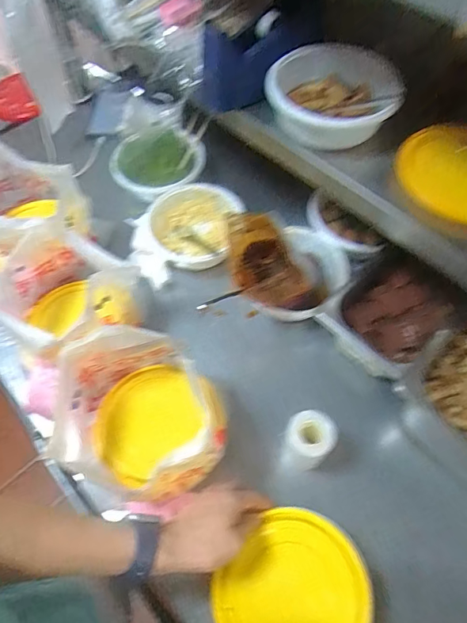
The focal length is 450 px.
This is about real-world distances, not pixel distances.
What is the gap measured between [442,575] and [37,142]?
1.054m

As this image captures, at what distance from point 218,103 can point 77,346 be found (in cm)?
38.6

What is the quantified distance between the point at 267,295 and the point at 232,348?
0.172m

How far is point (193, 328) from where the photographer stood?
75.9 centimetres

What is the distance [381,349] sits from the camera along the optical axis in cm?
67.7

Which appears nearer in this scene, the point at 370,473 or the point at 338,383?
the point at 370,473

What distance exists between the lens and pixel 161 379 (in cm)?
62.9

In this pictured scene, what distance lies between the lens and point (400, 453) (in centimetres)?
64.5

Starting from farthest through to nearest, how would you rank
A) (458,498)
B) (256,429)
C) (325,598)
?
(256,429)
(458,498)
(325,598)

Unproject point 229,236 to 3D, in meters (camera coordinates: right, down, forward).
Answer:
(-0.005, -0.114, 0.688)

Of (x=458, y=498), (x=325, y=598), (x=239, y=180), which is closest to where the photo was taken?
(x=325, y=598)

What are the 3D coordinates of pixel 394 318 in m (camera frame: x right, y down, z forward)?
(0.249, 0.010, 0.698)

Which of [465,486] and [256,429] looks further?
[256,429]

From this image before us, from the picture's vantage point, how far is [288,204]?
3.318 feet

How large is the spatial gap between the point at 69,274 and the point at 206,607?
0.506m

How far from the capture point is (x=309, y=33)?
611mm

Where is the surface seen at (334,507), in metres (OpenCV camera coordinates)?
(0.141, 0.274, 0.631)

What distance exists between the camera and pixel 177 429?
0.612 metres

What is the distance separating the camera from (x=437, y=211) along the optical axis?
1.821 feet

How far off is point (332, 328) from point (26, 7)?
720 millimetres

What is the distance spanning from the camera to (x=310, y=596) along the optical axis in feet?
1.583

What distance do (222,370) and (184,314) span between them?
11.6cm

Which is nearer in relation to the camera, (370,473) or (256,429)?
(370,473)
